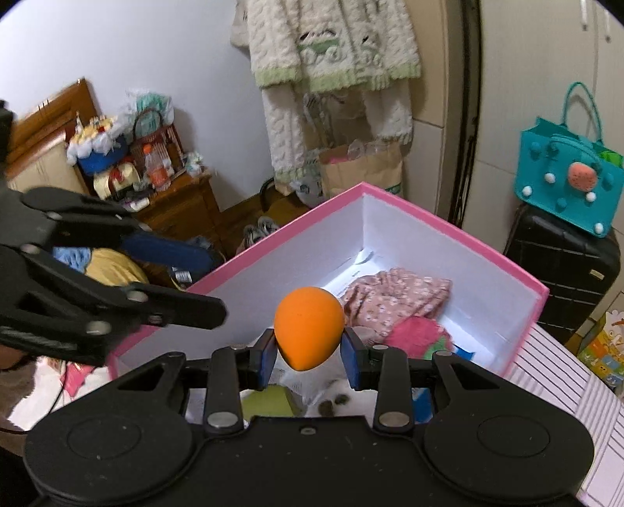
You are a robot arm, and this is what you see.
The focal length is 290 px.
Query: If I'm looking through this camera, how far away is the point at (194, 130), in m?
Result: It's roughly 1.180 m from the lens.
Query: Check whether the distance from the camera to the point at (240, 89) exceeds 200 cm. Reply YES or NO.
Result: NO
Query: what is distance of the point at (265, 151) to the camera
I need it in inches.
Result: The depth is 57.5 in.
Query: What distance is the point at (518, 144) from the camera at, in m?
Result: About 0.649 m from the camera.
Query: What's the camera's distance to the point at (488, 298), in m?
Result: Roughly 0.221 m from the viewpoint.
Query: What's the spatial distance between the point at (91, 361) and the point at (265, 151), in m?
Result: Estimated: 1.540 m.
